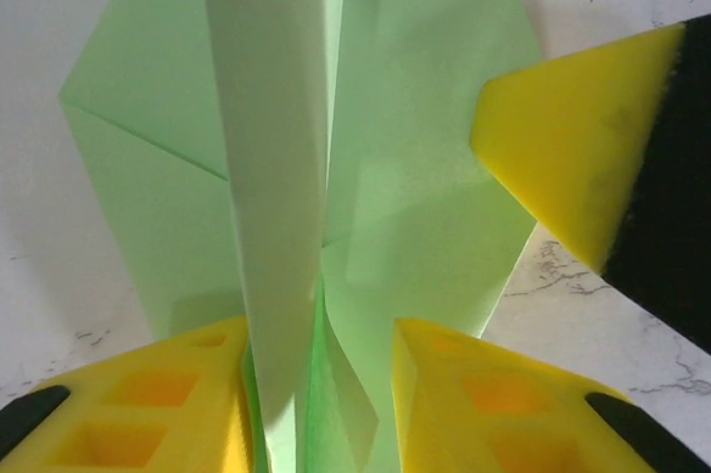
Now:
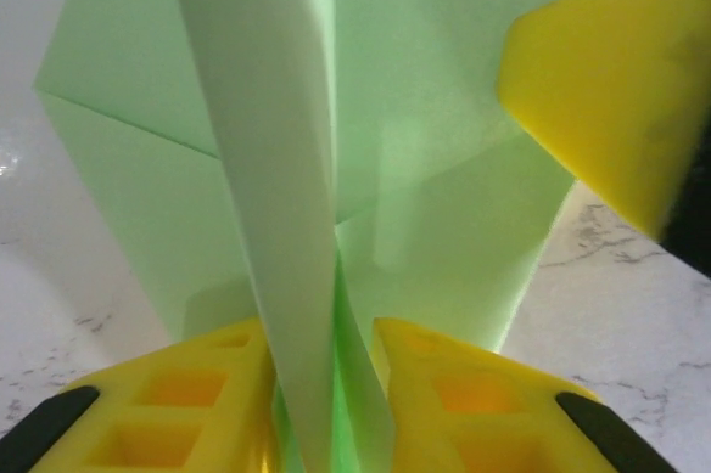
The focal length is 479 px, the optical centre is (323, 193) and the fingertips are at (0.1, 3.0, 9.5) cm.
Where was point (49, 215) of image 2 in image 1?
[59, 229]
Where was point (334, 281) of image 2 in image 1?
[315, 294]
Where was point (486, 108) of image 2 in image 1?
[460, 155]
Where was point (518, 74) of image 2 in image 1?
[486, 125]
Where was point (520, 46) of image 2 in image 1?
[488, 101]
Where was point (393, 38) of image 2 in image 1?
[379, 88]
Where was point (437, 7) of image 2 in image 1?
[418, 64]
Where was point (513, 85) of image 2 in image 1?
[483, 137]
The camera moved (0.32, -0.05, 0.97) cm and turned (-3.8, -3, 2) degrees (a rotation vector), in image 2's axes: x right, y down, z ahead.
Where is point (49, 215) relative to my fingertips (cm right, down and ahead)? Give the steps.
Same point in image 1: (59, 229)
Lens distortion: small
With the camera's turn undone = (59, 229) rotated by (3.8, 3, -2) degrees = (92, 205)
Parallax in x = 92 - 49 = 43 px
Pixels from centre = 92 - 323 = -231 px
Depth = (focal length * move right - pixels from centre * move ahead) / parallax = (479 * 0.32 - (-231) * 0.97) / 43 = (153.28 - (-224.07)) / 43 = 377.35 / 43 = 8.8 cm
Right of the camera = (x - centre x) * depth / focal length = (49 - 323) * 8.8 / 479 = -5.0 cm
Down from the camera = (y - centre y) * depth / focal length = (215 - 193) * 8.8 / 479 = 0.4 cm
From the fingertips = (right, down, depth) - fingertips = (-5.0, 0.4, 8.8) - (0.1, 3.0, 9.5) = (-5.1, -2.6, -0.7) cm
Between the fingers? no
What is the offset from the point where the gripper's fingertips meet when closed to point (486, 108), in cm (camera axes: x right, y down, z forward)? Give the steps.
Same point in image 1: (460, 155)
Lens distortion: small
With the camera's turn undone = (460, 155) rotated by (3.8, 3, -2) degrees = (487, 117)
Parallax in y = 117 - 108 = 9 px, too small to triangulate
Depth by eye ~ 9.2 cm
Right of the camera = (x - centre x) * depth / focal length = (486 - 323) * 9.2 / 479 = 3.1 cm
Down from the camera = (y - centre y) * depth / focal length = (108 - 193) * 9.2 / 479 = -1.6 cm
From the fingertips = (right, down, depth) - fingertips = (3.1, -1.6, 9.2) - (0.1, 3.0, 9.5) = (3.0, -4.6, -0.3) cm
Between the fingers? no
